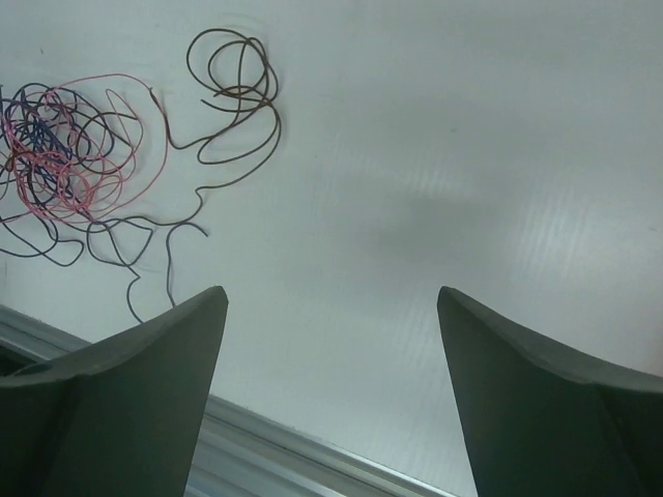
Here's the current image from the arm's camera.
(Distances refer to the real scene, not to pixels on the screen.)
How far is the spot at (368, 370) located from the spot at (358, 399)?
~26 mm
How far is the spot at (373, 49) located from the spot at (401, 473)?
~320 mm
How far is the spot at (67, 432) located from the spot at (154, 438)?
~33 mm
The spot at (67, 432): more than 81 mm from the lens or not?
no
